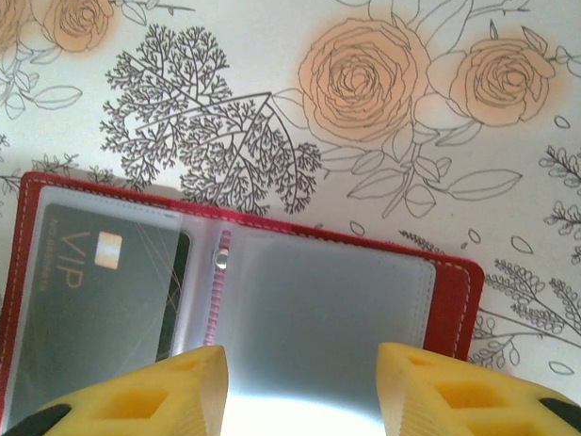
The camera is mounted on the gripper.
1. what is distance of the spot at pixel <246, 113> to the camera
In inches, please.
4.8 in
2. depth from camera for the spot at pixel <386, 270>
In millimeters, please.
113 mm
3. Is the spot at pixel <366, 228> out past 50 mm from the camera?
yes
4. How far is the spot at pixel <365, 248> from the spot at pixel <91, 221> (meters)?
0.089 m
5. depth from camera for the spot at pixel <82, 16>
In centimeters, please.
13.5 cm
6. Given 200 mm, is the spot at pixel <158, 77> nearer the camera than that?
yes
